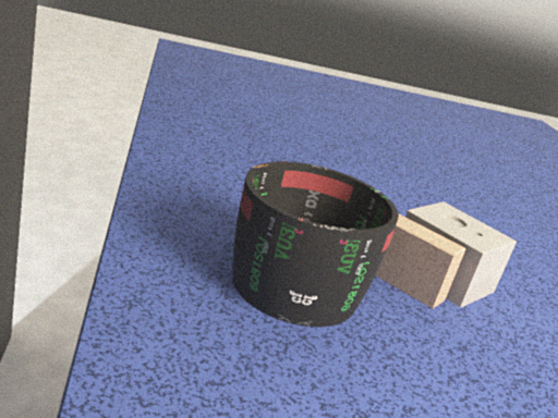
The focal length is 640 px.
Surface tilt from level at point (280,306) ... 80°
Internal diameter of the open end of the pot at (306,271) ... 4.1 in
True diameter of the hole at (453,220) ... 0.9 in
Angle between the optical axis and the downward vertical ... 66°
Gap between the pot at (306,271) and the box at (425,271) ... 1.0 in
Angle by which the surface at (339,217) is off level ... 86°
